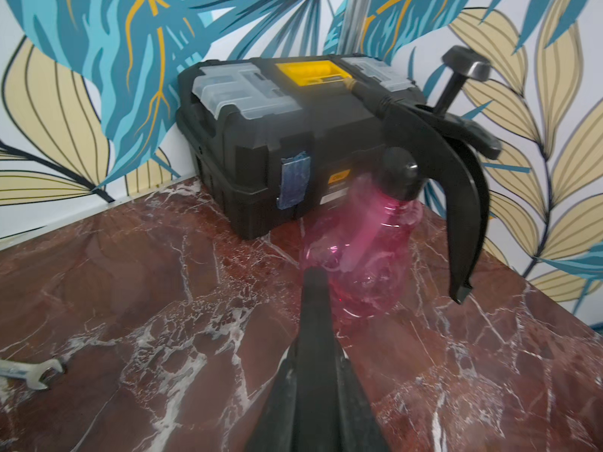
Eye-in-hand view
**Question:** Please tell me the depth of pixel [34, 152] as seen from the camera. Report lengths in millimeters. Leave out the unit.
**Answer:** 336

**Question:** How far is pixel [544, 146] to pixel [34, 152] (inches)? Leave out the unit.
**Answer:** 30

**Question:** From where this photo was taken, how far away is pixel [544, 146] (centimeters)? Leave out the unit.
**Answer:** 41

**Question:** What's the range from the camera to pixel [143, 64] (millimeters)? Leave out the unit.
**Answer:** 359

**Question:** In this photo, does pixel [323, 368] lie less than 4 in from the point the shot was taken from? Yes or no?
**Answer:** Yes

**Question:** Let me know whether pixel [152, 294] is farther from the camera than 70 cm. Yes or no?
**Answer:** No

